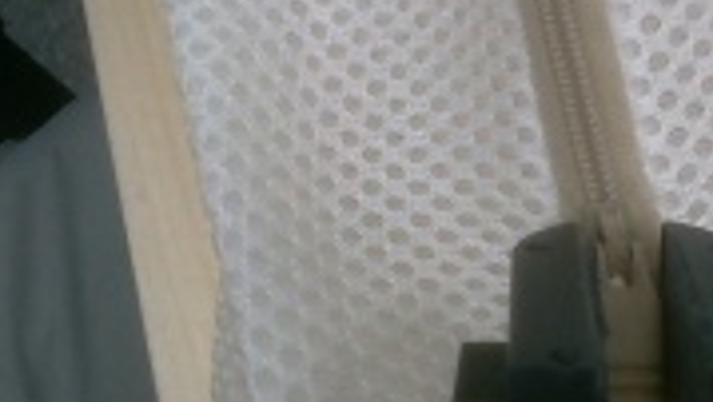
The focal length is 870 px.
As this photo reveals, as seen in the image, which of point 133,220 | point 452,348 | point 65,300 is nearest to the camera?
point 452,348

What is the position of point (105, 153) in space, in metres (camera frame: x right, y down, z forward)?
(-0.067, -0.013, 0.257)

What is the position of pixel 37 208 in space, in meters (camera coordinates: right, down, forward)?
(-0.084, 0.003, 0.257)

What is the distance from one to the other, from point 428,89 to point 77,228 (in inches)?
6.35

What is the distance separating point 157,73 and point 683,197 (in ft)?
0.348

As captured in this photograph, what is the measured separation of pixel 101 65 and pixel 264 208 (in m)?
0.082

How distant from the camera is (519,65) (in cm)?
11.1

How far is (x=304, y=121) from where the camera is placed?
0.114m

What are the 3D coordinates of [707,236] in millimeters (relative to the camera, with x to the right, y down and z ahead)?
(38, 4, 89)

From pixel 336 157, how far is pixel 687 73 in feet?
0.153

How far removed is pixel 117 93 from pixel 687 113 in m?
0.111

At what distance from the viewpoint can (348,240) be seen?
0.359ft

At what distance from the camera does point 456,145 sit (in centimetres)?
11.2

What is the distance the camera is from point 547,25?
0.349 ft

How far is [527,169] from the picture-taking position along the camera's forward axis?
0.353 feet

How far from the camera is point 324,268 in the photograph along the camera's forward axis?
0.108 meters

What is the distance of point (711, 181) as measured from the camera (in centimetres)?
10.5

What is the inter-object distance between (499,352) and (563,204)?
2.7 cm

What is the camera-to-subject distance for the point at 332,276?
0.354ft

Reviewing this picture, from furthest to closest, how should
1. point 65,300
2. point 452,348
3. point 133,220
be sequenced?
point 65,300 → point 133,220 → point 452,348

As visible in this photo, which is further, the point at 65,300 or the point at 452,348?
the point at 65,300

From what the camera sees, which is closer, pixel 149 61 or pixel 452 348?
pixel 452 348

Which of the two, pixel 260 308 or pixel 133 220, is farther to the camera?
pixel 133 220
